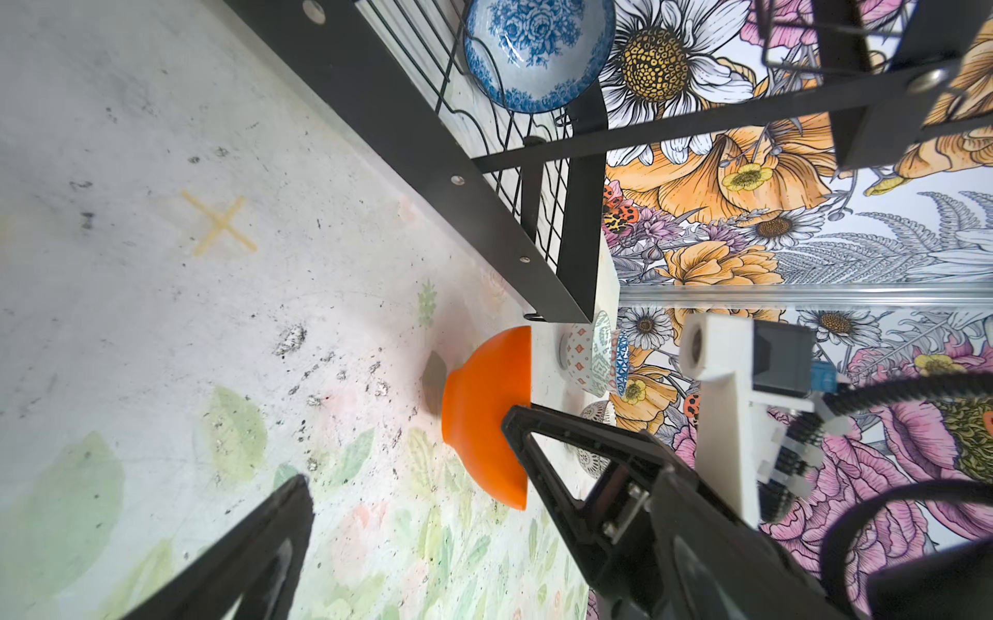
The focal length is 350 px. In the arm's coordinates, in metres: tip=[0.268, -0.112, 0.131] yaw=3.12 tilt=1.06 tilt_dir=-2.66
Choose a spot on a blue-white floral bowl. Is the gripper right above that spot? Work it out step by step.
Blue-white floral bowl: at (537, 53)
Spot straight below the gripper: (258, 410)
Gap right in the picture ≈ 0.225 m
Gap up in the picture ≈ 0.256 m
Picture right, in the arm's axes = (cos(yaw), sin(yaw)) = (cos(3.12), sin(3.12)) = (-1.000, 0.022)
Picture up, in the arm's axes = (-sin(yaw), cos(yaw)) = (-0.022, -1.000)
Move = gap right * picture right + gap up * picture up = 0.225 * (-1.000, 0.022) + 0.256 * (-0.022, -1.000) = (-0.231, -0.251) m
Target = tip + move = (0.268, -0.112) + (-0.231, -0.251) = (0.037, -0.363) m
Distance to move = sqrt((-0.231)^2 + (-0.251)^2) = 0.341 m
Lined up (within 0.02 m)? 0.341 >= 0.02, so no
